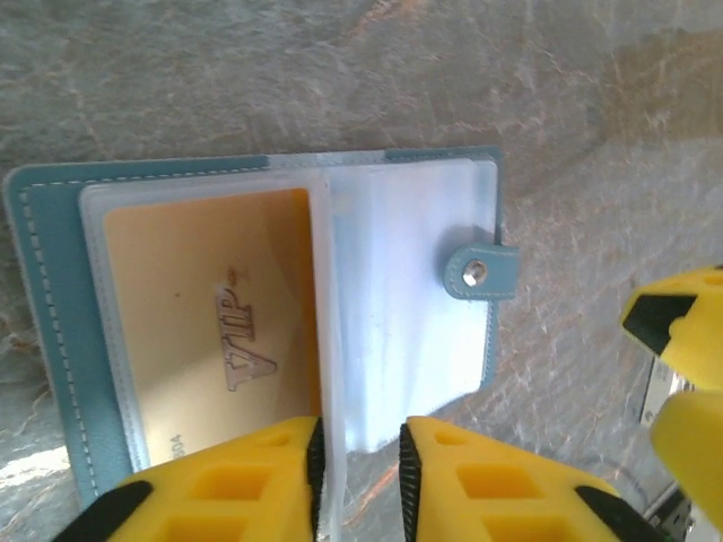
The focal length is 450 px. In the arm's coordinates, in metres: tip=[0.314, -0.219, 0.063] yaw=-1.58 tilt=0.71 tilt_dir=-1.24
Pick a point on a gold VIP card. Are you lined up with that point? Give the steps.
Gold VIP card: pixel (203, 328)
Going straight down, the gripper lands at: (270, 370)
Offset right in the picture ≈ -0.016 m
Offset up in the picture ≈ 0.016 m
Picture right, in the arm's axes = (cos(yaw), sin(yaw)) = (cos(-1.58), sin(-1.58)) = (-0.009, -1.000)
Picture up, in the arm's axes = (-sin(yaw), cos(yaw)) = (1.000, -0.009)
Move = offset right * picture right + offset up * picture up = -0.016 * (-0.009, -1.000) + 0.016 * (1.000, -0.009) = (0.016, 0.016) m
New position = tip + move = (0.314, -0.219) + (0.016, 0.016) = (0.330, -0.203) m
Length of the move = sqrt(0.016^2 + 0.016^2) = 0.023 m
Lined up (within 0.02 m)? 0.023 >= 0.02, so no
